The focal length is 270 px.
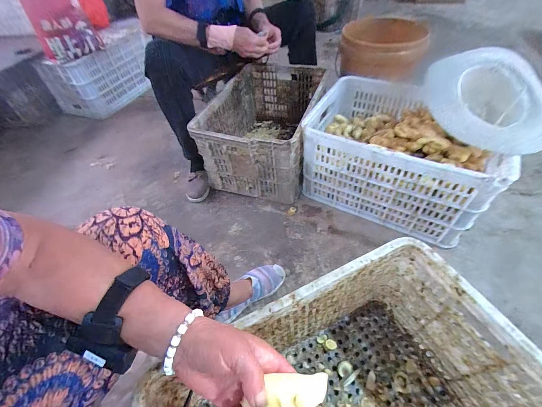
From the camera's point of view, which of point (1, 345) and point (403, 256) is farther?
point (403, 256)

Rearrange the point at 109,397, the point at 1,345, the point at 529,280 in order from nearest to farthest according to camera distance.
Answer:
the point at 1,345
the point at 109,397
the point at 529,280

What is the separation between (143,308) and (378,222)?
76.3 cm

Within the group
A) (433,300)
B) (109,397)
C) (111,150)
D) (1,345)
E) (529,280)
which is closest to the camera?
(1,345)

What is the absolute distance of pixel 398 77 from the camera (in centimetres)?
100.2

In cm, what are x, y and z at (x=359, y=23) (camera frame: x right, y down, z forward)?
(34.2, -70.0, 103.0)

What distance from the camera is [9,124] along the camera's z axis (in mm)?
1300

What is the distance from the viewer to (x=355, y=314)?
67.2cm

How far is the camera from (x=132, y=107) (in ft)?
4.95

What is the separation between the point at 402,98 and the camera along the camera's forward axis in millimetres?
904

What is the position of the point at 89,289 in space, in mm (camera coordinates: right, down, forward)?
(-183, 86, 268)

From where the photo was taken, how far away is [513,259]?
0.76 meters

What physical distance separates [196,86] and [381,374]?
3.586ft

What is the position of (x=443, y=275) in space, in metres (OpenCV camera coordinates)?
(0.298, 0.124, 0.459)

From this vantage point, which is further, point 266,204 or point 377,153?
point 266,204

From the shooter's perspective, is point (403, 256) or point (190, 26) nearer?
point (403, 256)

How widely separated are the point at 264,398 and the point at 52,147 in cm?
159.5

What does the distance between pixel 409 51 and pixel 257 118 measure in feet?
2.17

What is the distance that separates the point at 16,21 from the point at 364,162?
1833 millimetres

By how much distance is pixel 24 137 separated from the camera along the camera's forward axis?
4.263 ft

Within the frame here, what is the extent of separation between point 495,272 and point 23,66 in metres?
2.03

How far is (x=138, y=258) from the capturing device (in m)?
0.35

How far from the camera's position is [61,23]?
42.84 inches
